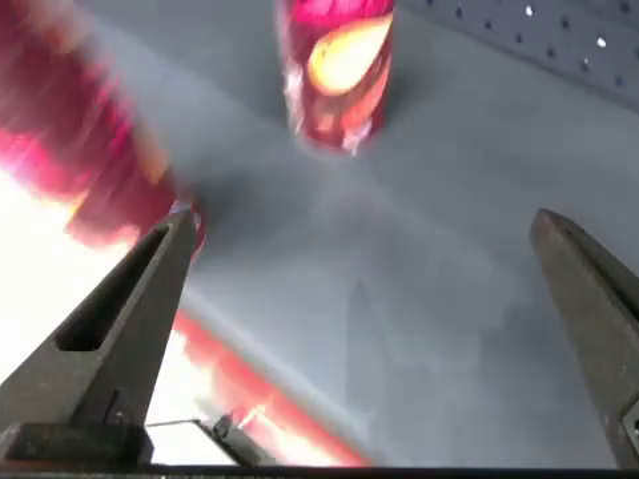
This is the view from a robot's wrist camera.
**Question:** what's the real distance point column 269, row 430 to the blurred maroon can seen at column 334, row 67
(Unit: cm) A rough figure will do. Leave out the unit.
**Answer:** 21

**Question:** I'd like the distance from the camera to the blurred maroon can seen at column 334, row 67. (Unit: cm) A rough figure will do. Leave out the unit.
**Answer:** 24

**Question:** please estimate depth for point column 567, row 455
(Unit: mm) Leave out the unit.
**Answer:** 215

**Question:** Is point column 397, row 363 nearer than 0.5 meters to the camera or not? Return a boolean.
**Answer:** true

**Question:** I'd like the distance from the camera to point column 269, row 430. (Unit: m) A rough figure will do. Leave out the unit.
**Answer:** 0.25

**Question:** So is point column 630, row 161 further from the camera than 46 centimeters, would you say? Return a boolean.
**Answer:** false

